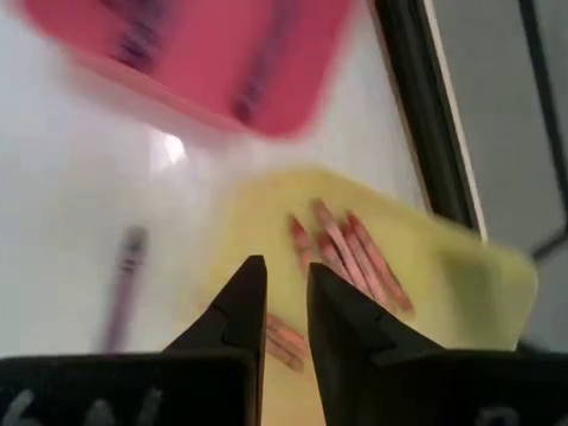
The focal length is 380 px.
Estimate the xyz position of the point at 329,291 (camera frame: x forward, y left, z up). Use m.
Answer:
(0.084, -0.010, -0.017)

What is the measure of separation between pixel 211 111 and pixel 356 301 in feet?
0.49

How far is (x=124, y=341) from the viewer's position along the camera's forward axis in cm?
18.6

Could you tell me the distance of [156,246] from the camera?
7.53 inches

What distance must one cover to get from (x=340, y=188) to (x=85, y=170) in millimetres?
148

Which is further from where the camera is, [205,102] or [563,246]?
[563,246]

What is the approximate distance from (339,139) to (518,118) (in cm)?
112.2

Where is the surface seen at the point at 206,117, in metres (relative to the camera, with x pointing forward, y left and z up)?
(0.200, 0.041, 0.050)

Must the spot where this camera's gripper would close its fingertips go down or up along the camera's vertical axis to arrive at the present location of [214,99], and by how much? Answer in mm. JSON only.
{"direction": "up", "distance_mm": 78}

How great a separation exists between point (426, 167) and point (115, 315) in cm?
21.6

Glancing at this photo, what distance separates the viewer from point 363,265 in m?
0.26

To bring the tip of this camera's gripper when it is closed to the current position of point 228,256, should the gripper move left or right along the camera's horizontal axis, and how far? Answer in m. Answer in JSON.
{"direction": "left", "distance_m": 0.032}

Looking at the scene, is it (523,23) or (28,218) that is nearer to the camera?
(28,218)

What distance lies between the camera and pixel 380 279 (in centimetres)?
25.8

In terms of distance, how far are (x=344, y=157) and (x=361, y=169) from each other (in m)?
0.01

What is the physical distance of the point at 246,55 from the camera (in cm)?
20.1

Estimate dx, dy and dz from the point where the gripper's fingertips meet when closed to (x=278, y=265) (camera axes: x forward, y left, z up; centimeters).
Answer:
(12.5, 0.5, -1.3)

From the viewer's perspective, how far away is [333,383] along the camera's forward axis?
8.0cm

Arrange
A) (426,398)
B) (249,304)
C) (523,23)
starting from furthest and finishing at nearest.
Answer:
(523,23), (249,304), (426,398)

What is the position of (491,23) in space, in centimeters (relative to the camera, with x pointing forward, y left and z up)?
(107.6, -55.4, 51.0)

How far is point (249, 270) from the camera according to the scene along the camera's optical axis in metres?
0.10

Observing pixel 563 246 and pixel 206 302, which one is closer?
pixel 206 302

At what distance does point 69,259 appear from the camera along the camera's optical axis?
175 mm

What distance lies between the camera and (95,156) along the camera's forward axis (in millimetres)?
179

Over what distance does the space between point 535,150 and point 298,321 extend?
121.4 cm

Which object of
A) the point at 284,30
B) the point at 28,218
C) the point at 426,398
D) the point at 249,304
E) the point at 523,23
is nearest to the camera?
the point at 426,398

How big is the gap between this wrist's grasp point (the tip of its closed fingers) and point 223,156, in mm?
114
